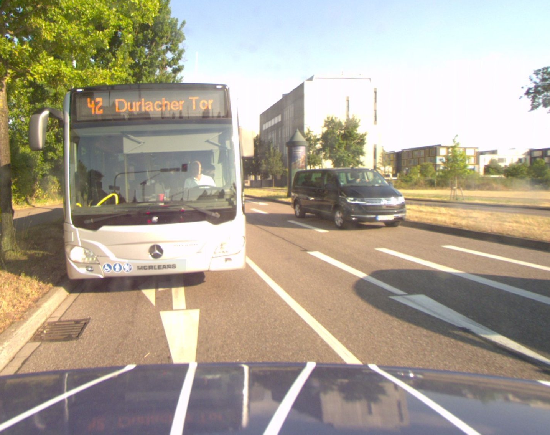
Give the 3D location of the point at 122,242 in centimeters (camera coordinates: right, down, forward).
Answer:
(-195, 33, 417)

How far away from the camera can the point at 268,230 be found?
12.0 metres

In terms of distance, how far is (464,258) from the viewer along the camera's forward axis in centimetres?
827

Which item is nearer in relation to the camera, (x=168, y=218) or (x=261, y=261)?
(x=168, y=218)

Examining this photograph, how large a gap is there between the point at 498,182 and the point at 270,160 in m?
38.8

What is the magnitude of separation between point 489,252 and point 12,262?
31.8ft

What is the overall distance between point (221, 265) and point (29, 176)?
19.7m

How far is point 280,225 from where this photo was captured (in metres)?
13.4

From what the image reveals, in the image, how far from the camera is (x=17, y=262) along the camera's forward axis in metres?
5.54

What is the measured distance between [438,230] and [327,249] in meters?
4.03

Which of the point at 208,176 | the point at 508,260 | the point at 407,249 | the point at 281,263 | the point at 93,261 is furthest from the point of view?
the point at 407,249

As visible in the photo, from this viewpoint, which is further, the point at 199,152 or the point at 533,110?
the point at 533,110

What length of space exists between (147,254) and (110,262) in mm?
474

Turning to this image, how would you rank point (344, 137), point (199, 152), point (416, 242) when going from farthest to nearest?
point (344, 137) → point (416, 242) → point (199, 152)

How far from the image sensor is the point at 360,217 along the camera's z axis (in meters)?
11.1

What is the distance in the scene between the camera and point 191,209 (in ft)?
15.4

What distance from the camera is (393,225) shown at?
11745 millimetres

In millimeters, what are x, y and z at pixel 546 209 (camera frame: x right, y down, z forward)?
(14868, -621, 24247)

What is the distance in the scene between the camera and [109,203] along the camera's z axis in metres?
6.22

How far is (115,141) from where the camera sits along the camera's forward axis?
4247mm

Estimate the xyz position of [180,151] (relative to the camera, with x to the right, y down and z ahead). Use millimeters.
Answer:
(-1335, -917, 4635)

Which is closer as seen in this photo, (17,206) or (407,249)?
(407,249)

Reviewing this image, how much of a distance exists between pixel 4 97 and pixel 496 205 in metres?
29.0
